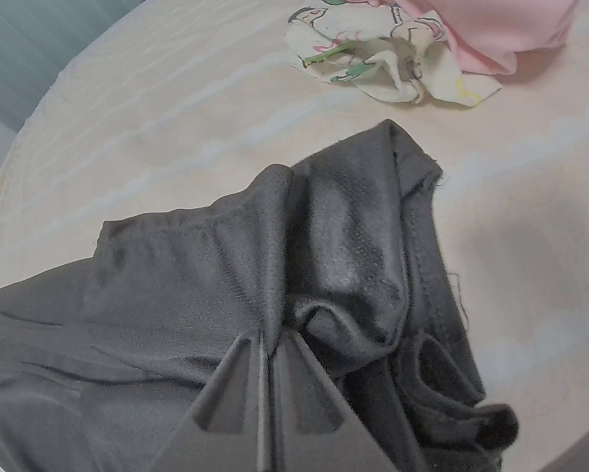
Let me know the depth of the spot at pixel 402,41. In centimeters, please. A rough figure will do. ~9 cm
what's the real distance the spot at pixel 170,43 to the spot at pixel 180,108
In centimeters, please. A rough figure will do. ~21 cm
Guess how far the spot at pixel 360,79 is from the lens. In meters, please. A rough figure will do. ~0.14 m
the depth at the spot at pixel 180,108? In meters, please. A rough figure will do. ~0.21 m
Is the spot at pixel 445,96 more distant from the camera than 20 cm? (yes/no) no
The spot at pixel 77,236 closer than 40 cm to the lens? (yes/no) yes
